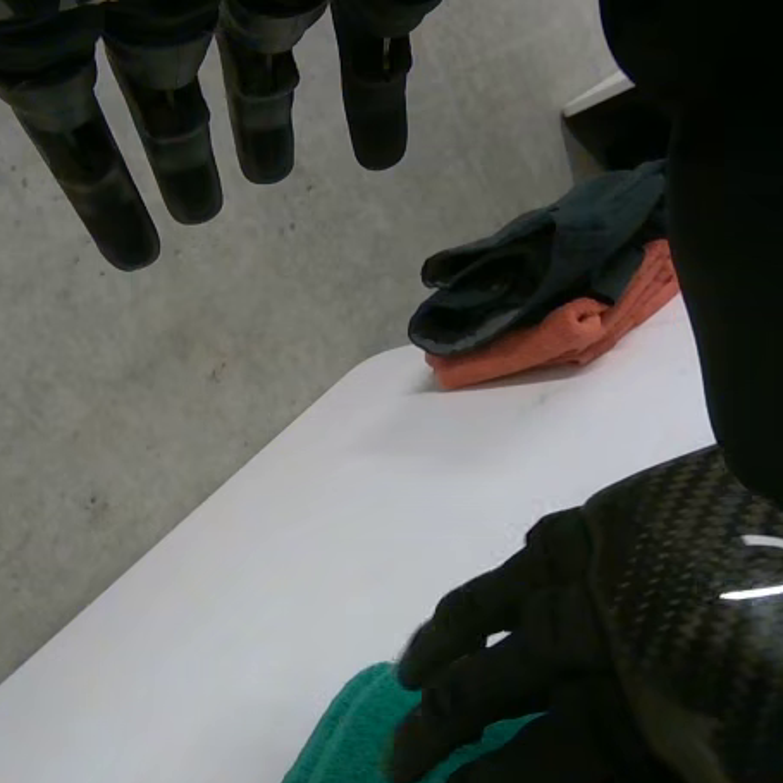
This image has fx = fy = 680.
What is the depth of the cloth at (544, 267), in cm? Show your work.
Real span ≈ 8.2 cm
Opposite edges: (520, 218), (562, 303)
Span in pixels = √((562 - 520)² + (303 - 218)²) = 95 px
Distance = focal length · real span / span in pixels = 680 · 8.2 / 95 = 58.7 cm
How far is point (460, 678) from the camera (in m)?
0.163
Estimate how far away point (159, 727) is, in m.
0.409
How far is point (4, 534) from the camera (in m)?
0.602
